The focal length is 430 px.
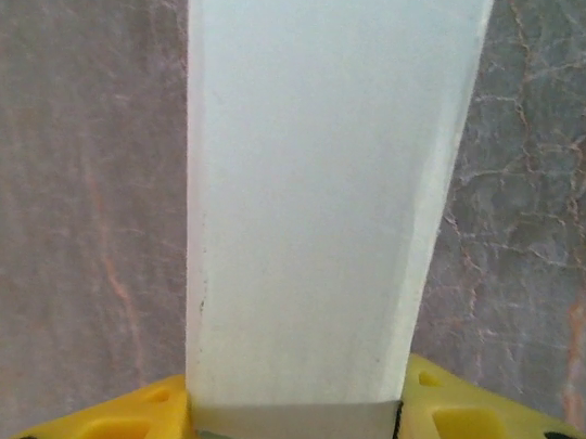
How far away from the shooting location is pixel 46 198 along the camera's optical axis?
0.316 meters

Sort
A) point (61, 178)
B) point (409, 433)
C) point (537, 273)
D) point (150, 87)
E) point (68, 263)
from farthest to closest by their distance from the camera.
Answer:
1. point (68, 263)
2. point (61, 178)
3. point (150, 87)
4. point (537, 273)
5. point (409, 433)

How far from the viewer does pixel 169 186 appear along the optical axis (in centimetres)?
23.6

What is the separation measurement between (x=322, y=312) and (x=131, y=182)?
0.214 m

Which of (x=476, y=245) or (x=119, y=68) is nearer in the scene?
(x=476, y=245)

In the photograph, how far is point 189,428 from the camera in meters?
0.072

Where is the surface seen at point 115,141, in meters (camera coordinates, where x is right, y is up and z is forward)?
(-0.106, 0.047, 0.253)

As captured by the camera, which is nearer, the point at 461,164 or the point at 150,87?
the point at 461,164

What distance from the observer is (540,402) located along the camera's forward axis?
152 millimetres

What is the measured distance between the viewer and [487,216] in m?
0.149

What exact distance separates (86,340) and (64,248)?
7.6cm

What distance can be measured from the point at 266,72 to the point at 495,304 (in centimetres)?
13.1

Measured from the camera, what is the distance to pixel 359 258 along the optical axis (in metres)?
0.065

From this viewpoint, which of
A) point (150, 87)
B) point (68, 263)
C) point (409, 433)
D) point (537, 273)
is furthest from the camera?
point (68, 263)

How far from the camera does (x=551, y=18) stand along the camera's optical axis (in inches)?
5.00

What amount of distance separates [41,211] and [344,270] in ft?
1.075

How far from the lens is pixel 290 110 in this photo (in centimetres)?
6.0

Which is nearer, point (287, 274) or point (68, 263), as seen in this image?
point (287, 274)

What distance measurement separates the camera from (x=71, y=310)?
1.094ft

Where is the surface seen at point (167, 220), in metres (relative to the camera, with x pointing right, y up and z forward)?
(-0.072, -0.001, 0.243)

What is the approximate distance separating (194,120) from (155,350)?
0.250 metres

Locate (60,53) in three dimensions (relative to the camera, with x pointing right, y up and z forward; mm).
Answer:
(-147, 105, 265)
